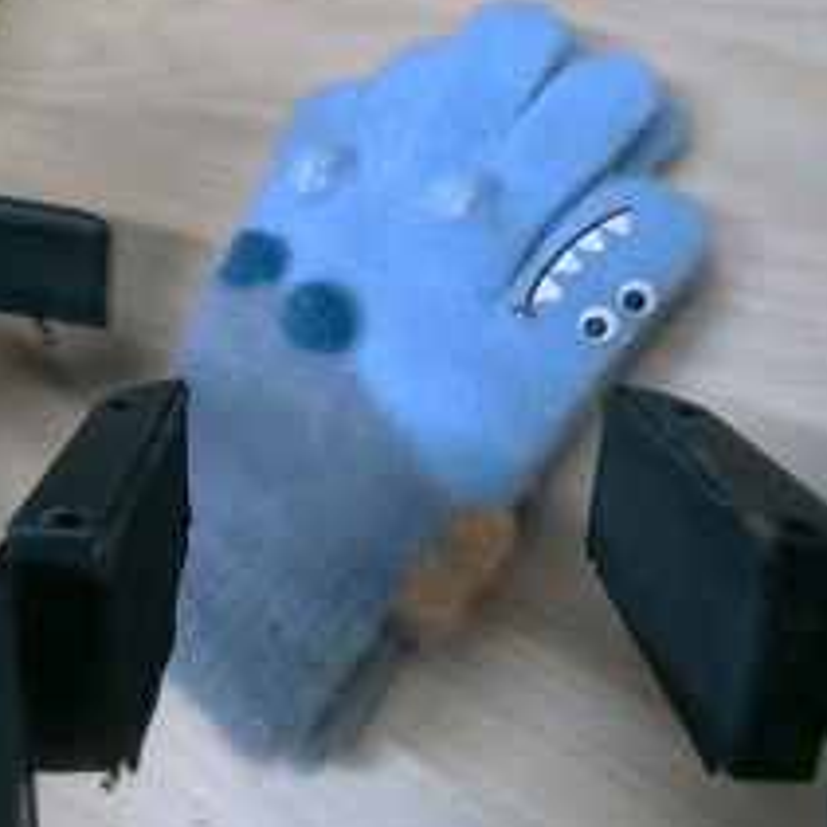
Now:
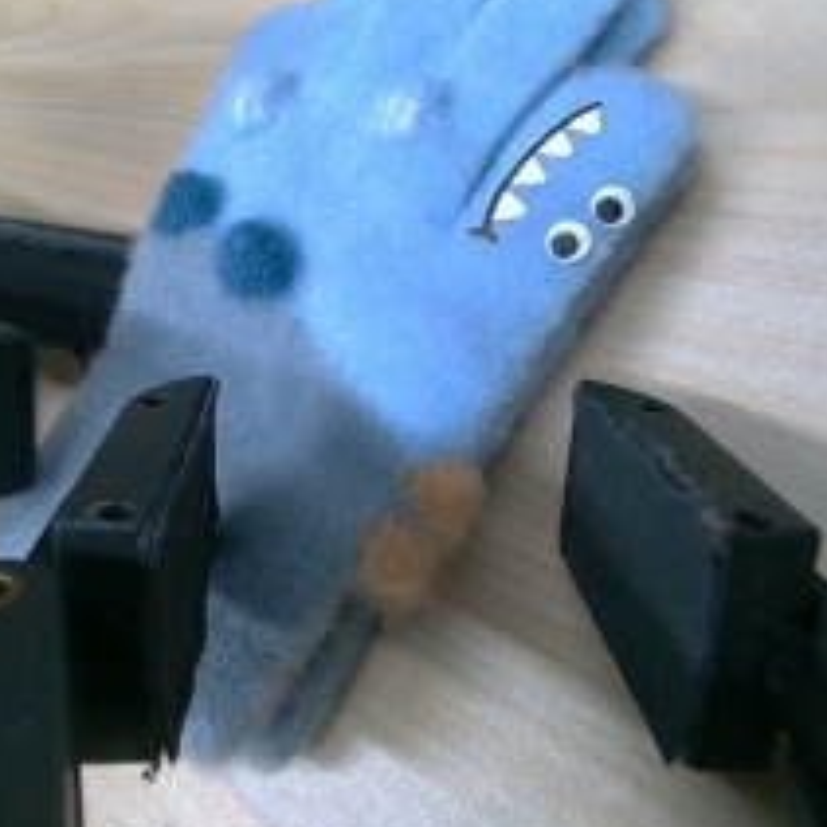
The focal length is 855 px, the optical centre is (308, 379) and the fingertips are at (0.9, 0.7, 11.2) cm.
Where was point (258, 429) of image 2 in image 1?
[310, 465]
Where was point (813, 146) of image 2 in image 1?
[805, 260]
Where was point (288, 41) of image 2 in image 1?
[345, 117]
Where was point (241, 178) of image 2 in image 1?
[304, 241]
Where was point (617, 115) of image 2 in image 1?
[644, 220]
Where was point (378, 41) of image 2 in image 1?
[433, 129]
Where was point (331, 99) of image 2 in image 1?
[388, 177]
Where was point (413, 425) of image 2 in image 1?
[457, 471]
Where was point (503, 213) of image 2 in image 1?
[542, 295]
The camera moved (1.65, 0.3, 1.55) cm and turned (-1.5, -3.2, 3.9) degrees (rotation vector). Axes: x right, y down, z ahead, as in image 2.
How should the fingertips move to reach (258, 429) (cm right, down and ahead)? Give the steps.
In image 1: (310, 465)
Lens distortion: small
Without the rotation = (310, 465) rotated by (1.5, 3.2, -3.9) degrees = (363, 441)
Parallax in x = 363 - 258 = 105 px
Pixels from centre = 363 - 308 = 55 px
Depth = (focal length * move right - pixels from centre * move ahead) / parallax = (855 * 1.65 - 55 * 1.55) / 105 = (1410.75 - 85.25) / 105 = 1325.5 / 105 = 12.6 cm
Right of the camera = (x - centre x) * depth / focal length = (258 - 308) * 12.6 / 855 = -0.7 cm
Down from the camera = (y - centre y) * depth / focal length = (429 - 379) * 12.6 / 855 = 0.7 cm
Offset = (right, down, depth) - fingertips = (-0.7, 0.7, 12.6) - (0.9, 0.7, 11.2) = (-1.6, 0.0, 1.4) cm
If I closed now, would that point be between the fingertips? maybe
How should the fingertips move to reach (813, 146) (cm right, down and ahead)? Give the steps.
In image 1: (805, 260)
Lens distortion: small
Without the rotation = (805, 260) rotated by (1.5, 3.2, -3.9) degrees = (863, 196)
Parallax in x = 863 - 813 = 50 px
Pixels from centre = 863 - 308 = 555 px
Depth = (focal length * move right - pixels from centre * move ahead) / parallax = (855 * 1.65 - 555 * 1.55) / 50 = (1410.75 - 860.25) / 50 = 550.5 / 50 = 11.0 cm
Right of the camera = (x - centre x) * depth / focal length = (813 - 308) * 11.0 / 855 = 6.5 cm
Down from the camera = (y - centre y) * depth / focal length = (146 - 379) * 11.0 / 855 = -3.0 cm
Offset = (right, down, depth) - fingertips = (6.5, -3.0, 11.0) - (0.9, 0.7, 11.2) = (5.6, -3.7, -0.2) cm
If I closed now, would that point be between the fingertips? no
